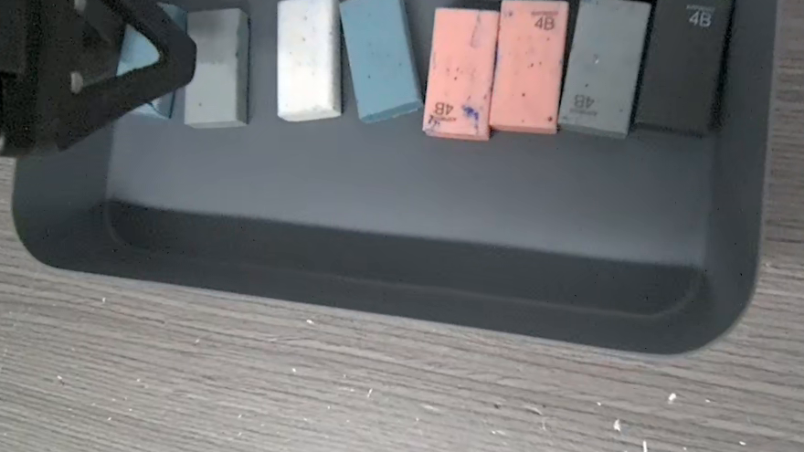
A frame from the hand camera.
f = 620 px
To centre the pink erasers in view, should the wrist camera pan left or right? right
Going by the picture, should the pink erasers be shifted left or right to make it more off-centre? right
